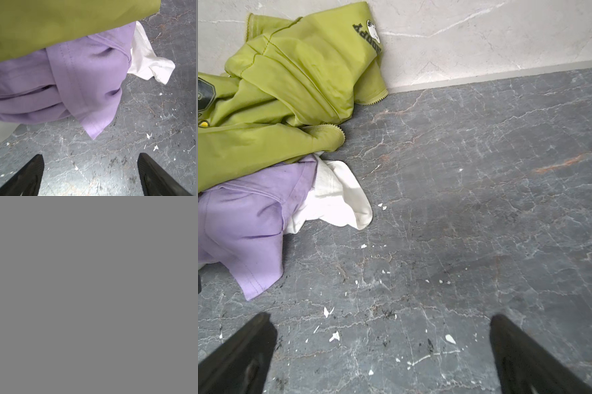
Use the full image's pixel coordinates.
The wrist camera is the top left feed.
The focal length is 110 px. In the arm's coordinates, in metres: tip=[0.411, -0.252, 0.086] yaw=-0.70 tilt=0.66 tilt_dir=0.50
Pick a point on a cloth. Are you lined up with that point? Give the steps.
Cloth: at (69, 79)
Spot straight below the gripper: (76, 142)
Offset right in the picture ~ -0.018 m
Offset up in the picture ~ 0.067 m
Picture right, in the arm's axes = (cos(yaw), sin(yaw)) = (cos(-0.70), sin(-0.70)) = (0.765, -0.644)
Picture up, in the arm's axes = (-sin(yaw), cos(yaw)) = (0.644, 0.765)
Move = offset right * picture right + offset up * picture up = -0.018 * (0.765, -0.644) + 0.067 * (0.644, 0.765) = (0.029, 0.063) m
Goal = tip + move = (0.411, -0.252) + (0.029, 0.063) = (0.440, -0.189) m
Length of the move = sqrt(0.029**2 + 0.063**2) = 0.069 m
Lined up (within 0.02 m)? 0.069 >= 0.02, so no
